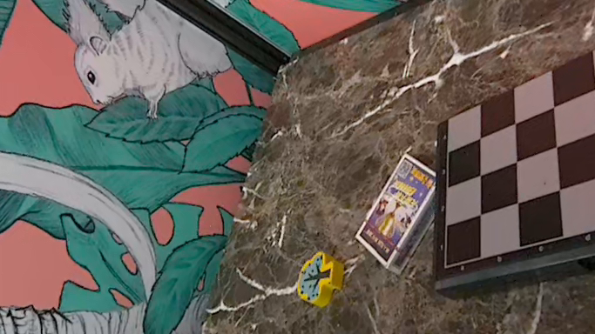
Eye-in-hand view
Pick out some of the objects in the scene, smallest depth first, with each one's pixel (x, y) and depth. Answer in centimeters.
1. small card box: [400, 216]; 52.1 cm
2. small yellow toy: [322, 276]; 58.1 cm

